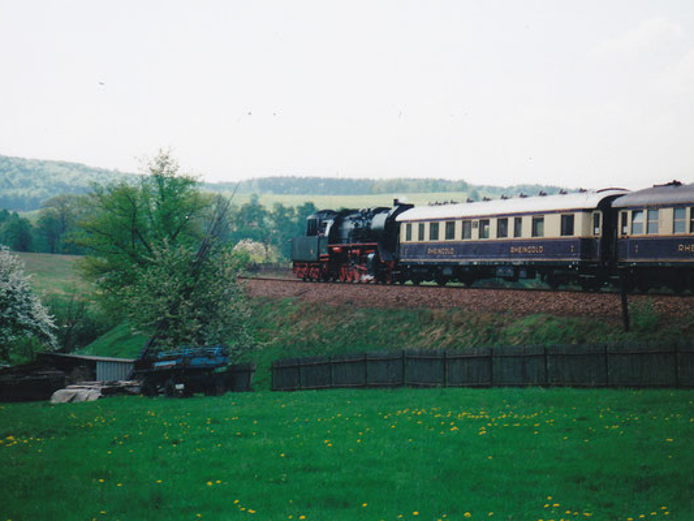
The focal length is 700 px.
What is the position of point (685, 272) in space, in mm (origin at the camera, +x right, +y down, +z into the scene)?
(13028, 477, 26727)

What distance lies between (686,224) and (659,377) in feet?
24.1

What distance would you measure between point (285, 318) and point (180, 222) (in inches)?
702

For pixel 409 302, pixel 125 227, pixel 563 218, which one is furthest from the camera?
pixel 125 227

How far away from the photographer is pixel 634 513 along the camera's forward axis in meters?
10.5

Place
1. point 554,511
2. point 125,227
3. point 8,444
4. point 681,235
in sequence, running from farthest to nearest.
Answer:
point 125,227
point 681,235
point 8,444
point 554,511

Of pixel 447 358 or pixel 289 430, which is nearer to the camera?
pixel 289 430

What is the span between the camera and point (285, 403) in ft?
82.1

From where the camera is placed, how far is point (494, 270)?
118ft

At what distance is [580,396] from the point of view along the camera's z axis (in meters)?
20.6

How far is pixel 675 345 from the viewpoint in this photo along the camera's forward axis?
2098 cm

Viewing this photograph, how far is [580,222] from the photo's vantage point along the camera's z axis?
1185 inches

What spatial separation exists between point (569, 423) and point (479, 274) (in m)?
21.0

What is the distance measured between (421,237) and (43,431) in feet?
81.6

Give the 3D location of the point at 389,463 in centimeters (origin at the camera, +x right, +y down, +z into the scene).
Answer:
(86, 407, 1408)

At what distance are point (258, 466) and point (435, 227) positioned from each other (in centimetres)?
2621

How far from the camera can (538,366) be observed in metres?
24.4

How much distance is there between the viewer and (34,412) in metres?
25.9

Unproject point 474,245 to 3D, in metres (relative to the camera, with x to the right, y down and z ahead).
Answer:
(6.57, -0.77, 35.99)

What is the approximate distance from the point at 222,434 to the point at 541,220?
19.5 m

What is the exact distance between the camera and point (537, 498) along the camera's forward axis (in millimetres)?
11412

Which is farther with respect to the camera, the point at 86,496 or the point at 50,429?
the point at 50,429

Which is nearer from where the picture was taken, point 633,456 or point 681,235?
point 633,456
